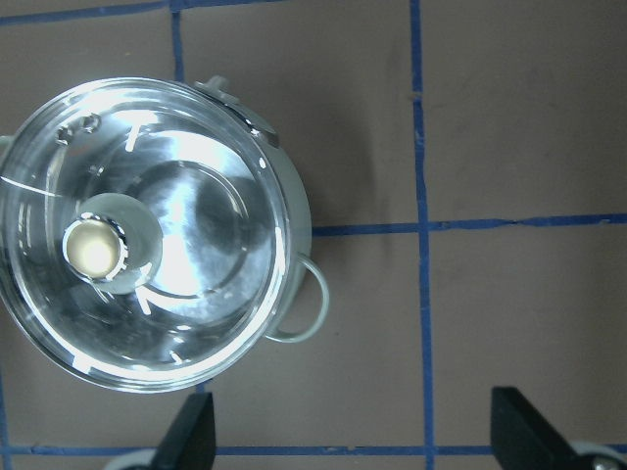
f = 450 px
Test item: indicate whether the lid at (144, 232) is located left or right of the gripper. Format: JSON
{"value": "left"}
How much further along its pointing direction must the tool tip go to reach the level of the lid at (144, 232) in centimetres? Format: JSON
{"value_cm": 15.5}
